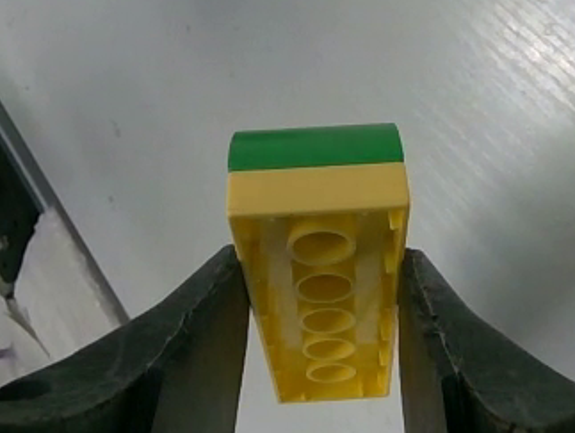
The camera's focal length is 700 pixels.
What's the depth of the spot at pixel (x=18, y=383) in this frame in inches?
3.2 inches.

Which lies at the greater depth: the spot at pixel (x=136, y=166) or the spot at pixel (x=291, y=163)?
The spot at pixel (x=136, y=166).

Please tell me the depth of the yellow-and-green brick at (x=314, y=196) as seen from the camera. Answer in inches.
4.9 inches.

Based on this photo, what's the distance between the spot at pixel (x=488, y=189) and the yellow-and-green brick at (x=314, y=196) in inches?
4.0 inches.

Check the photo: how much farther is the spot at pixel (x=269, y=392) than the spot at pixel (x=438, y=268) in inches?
3.2 inches.

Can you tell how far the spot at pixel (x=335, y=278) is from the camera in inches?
5.6 inches.

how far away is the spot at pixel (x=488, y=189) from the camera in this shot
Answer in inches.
8.2 inches.

